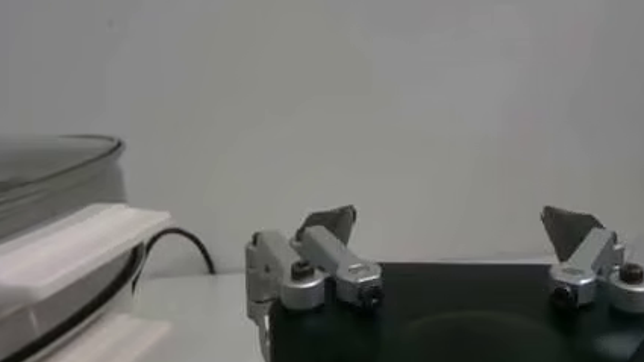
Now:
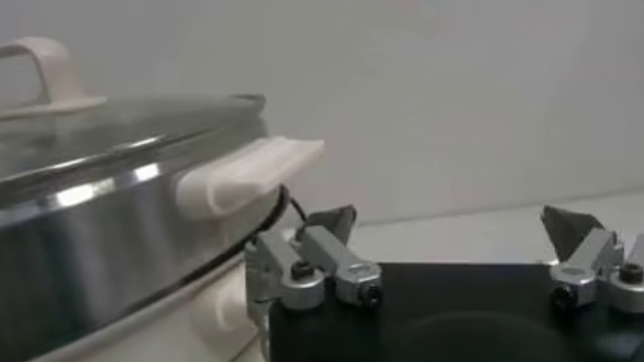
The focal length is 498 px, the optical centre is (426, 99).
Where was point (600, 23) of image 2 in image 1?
[535, 72]
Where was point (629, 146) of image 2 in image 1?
[557, 201]
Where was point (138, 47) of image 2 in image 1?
[35, 56]
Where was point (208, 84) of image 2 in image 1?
[112, 103]
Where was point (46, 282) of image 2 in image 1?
out of view
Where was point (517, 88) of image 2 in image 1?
[445, 133]
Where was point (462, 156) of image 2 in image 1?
[383, 201]
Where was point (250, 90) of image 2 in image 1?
[158, 113]
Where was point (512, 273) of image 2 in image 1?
on the gripper
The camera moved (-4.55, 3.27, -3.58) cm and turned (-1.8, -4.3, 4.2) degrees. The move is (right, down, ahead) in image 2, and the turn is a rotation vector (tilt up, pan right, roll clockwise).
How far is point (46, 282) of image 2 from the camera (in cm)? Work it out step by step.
Match in image 1: out of view, so can't triangulate
Depth: about 19.2 cm
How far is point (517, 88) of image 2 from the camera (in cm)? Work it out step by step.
Match in image 1: (445, 133)
Lens distortion: small
Without the rotation = (445, 133) rotated by (1.8, 4.3, -4.2) degrees = (484, 115)
Parallax in x = 484 - 517 = -33 px
Pixels from centre = 484 - 426 = 58 px
Depth = (focal length * move right - pixels from centre * move ahead) / parallax = (498 * (-4.55) - 58 * (-3.58)) / (-33) = (-2265.9 - (-207.64)) / (-33) = -2058.26 / (-33) = 62.4 cm
